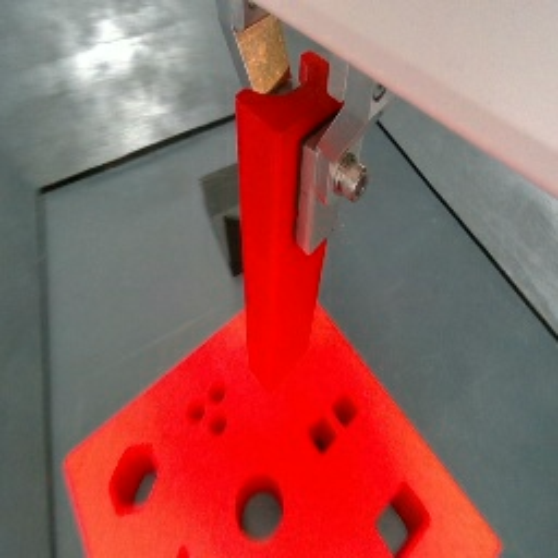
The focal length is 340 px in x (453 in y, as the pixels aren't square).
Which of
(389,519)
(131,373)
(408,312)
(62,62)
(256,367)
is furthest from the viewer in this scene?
(62,62)

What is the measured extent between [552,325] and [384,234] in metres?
0.189

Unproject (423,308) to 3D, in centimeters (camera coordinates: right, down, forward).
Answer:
(16.9, 2.3, 37.9)

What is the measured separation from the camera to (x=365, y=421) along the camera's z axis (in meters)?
0.272

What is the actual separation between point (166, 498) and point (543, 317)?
1.301ft

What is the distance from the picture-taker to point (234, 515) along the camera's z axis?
242 millimetres

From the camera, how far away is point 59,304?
1.287 feet

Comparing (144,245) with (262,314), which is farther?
(144,245)

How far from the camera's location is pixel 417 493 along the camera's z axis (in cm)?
24.7

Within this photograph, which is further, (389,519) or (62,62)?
(62,62)

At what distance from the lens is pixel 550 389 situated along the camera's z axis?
1.090 feet

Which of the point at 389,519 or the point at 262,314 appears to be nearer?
the point at 262,314

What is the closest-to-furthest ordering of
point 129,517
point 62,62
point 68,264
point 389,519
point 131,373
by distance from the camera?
point 129,517 → point 389,519 → point 131,373 → point 68,264 → point 62,62

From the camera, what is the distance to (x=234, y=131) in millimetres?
537

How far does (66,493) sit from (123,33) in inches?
17.97

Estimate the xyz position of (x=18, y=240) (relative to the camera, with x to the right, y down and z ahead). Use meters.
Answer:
(-0.303, -0.036, 0.403)

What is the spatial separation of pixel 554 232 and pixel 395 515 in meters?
0.290

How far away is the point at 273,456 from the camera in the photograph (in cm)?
26.1

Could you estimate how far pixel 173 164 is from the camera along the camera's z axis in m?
0.504

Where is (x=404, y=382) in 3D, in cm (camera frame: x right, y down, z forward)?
(13.1, 7.6, 33.9)

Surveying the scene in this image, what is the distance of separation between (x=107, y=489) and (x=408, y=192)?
43.0cm

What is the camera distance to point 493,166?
0.416 metres

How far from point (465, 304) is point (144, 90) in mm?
484
